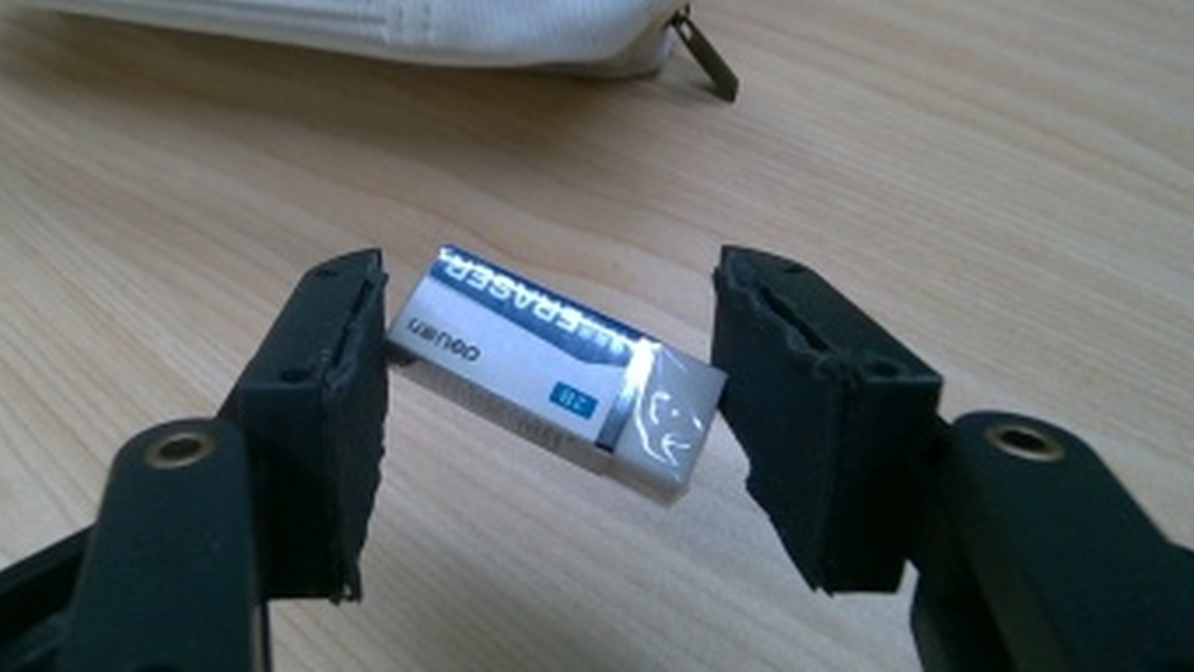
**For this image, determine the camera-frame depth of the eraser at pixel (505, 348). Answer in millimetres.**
85 millimetres.

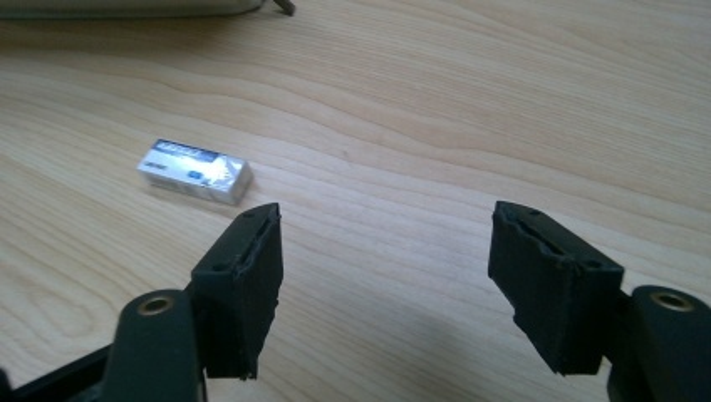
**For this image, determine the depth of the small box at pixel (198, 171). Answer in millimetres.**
149 millimetres.

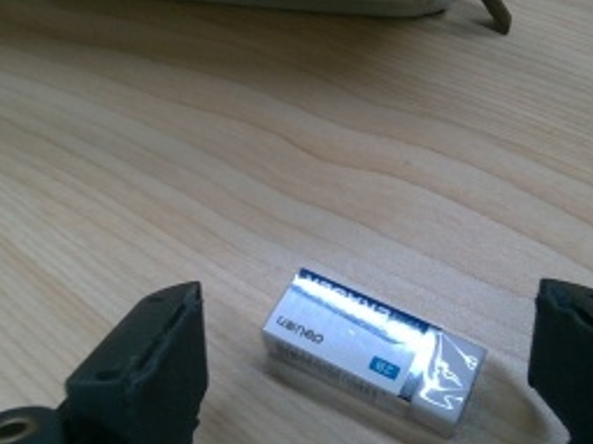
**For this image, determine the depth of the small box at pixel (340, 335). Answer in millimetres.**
104 millimetres.

